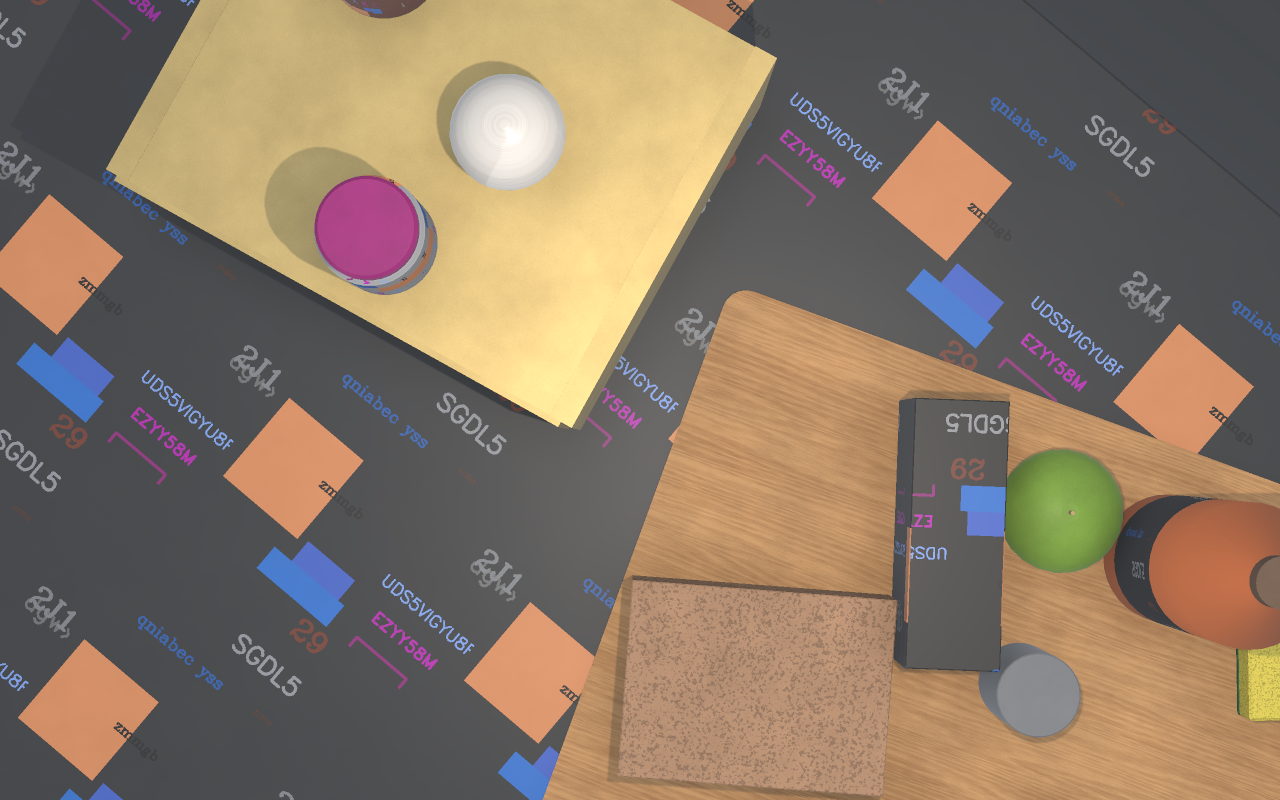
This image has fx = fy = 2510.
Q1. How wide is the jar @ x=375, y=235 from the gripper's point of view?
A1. 6 cm.

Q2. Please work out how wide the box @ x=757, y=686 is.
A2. 18 cm.

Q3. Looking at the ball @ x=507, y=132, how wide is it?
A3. 7 cm.

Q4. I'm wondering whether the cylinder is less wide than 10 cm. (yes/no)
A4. Yes.

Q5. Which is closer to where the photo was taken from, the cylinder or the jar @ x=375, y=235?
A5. The jar.

